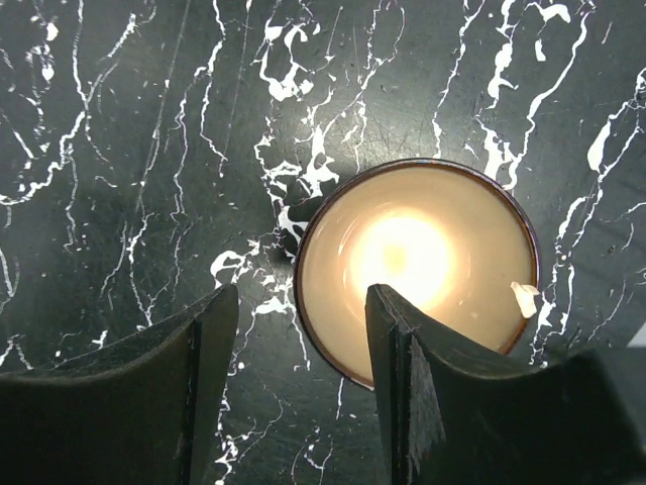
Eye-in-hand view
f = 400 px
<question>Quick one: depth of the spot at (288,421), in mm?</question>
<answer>Roughly 260 millimetres.</answer>
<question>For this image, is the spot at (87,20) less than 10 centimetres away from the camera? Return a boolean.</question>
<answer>False</answer>
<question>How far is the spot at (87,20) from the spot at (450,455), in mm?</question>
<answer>They're about 269 millimetres apart.</answer>
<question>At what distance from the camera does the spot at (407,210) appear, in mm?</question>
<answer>Looks like 202 millimetres.</answer>
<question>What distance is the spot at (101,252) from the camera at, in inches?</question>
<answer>It's roughly 9.5 inches from the lens.</answer>
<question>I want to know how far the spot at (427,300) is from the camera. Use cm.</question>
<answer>I'd estimate 22.0 centimetres.</answer>
